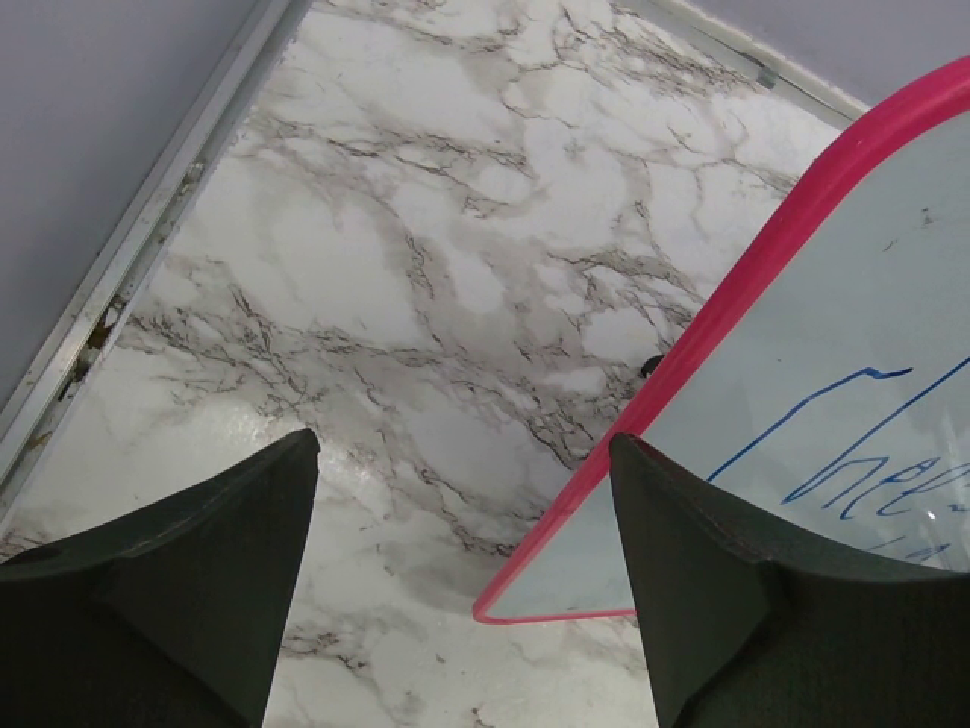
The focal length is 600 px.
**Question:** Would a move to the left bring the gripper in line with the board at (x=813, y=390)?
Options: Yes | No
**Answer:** No

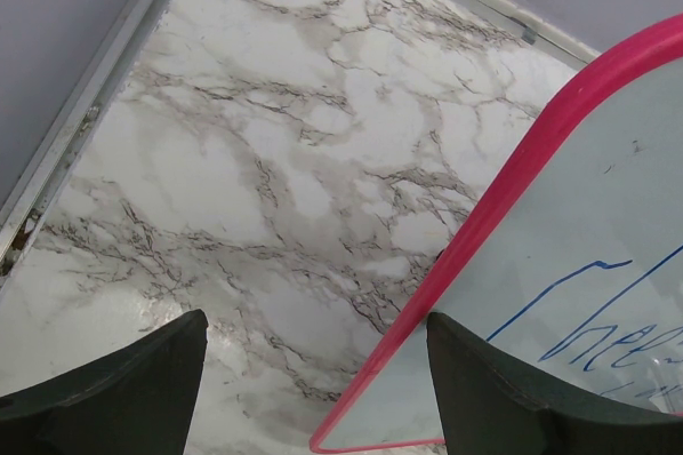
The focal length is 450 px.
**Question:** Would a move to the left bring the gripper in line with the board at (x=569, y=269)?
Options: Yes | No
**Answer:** No

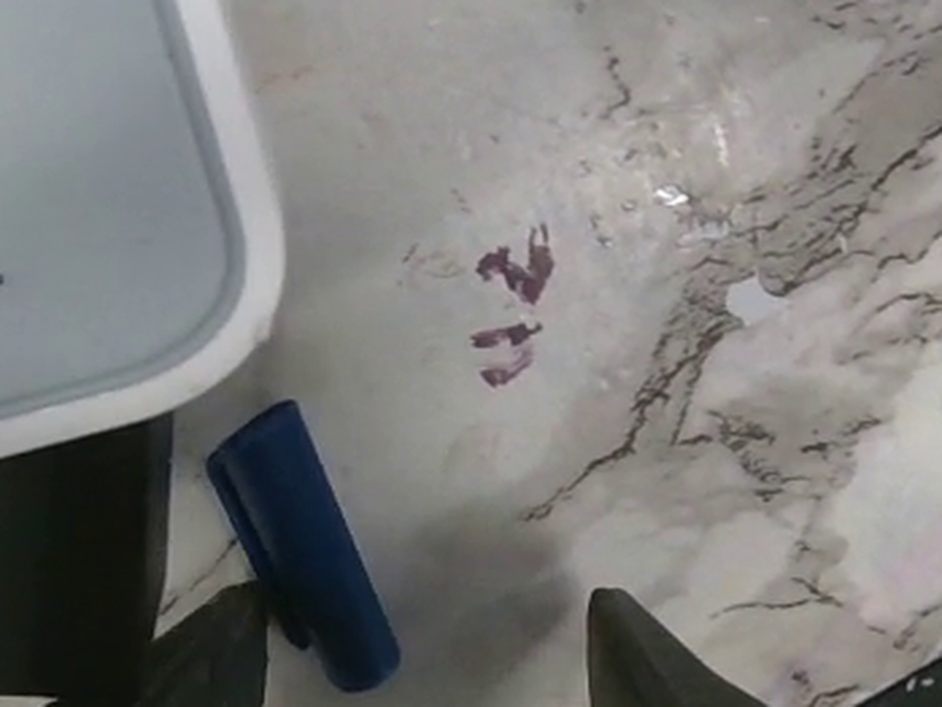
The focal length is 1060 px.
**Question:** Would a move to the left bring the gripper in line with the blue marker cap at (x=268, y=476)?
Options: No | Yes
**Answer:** Yes

